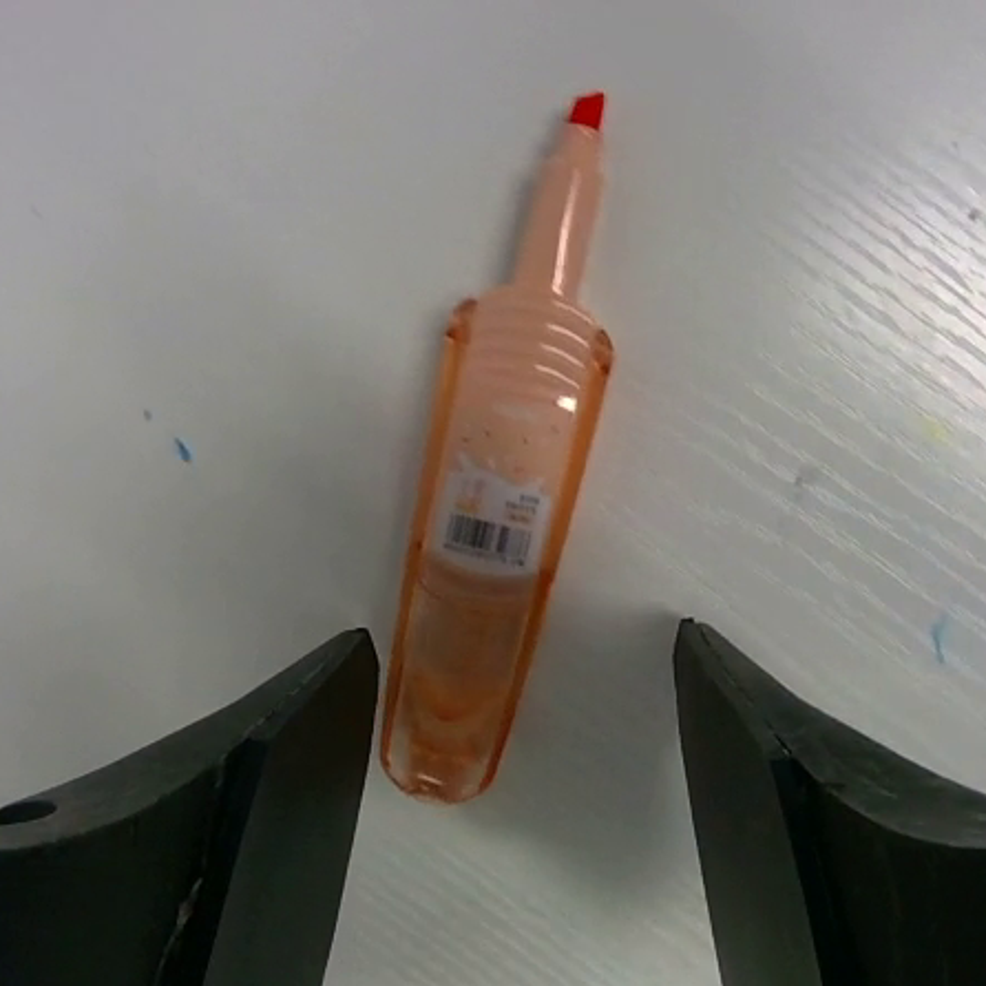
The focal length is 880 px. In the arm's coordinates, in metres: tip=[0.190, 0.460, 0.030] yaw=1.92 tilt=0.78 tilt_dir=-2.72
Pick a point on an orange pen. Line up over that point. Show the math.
Orange pen: at (500, 556)
Going straight down, the gripper lands at: (524, 649)
Offset right in the image ≈ -0.002 m
Offset up in the image ≈ 0.017 m
Image right, in the arm's axes = (cos(yaw), sin(yaw)) = (cos(1.92), sin(1.92)) = (-0.342, 0.940)
Image up, in the arm's axes = (-sin(yaw), cos(yaw)) = (-0.940, -0.342)
Move = offset right · image right + offset up · image up = -0.002 · (-0.342, 0.940) + 0.017 · (-0.940, -0.342) = (-0.015, -0.008) m
Goal = tip + move = (0.190, 0.460) + (-0.015, -0.008) = (0.175, 0.452) m
Length of the move = √((-0.015)² + (-0.008)²) = 0.017 m
Already lined up (within 0.02 m)? 0.017 < 0.02, so yes
